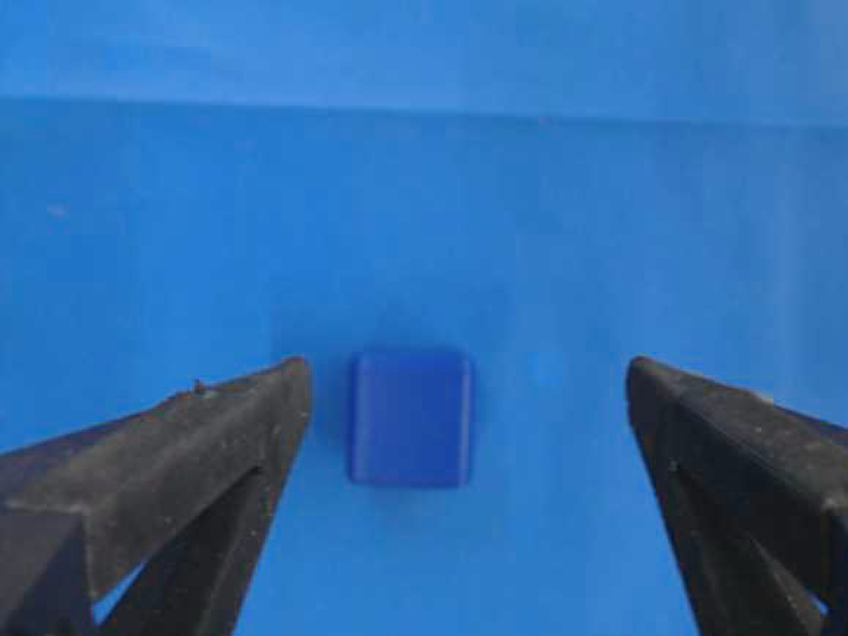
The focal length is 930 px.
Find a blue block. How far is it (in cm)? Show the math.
Pixel: (412, 418)
Edges: (408, 486), (412, 347)
Apparent size = √((412 - 408)² + (486 - 347)²) = 139 px
Actual size ≈ 4.4 cm
Depth = focal length × actual size / apparent size = 930 × 4.4 / 139 = 29.4 cm
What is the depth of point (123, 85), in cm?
31.5
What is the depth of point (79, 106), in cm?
31.5
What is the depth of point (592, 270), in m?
0.324
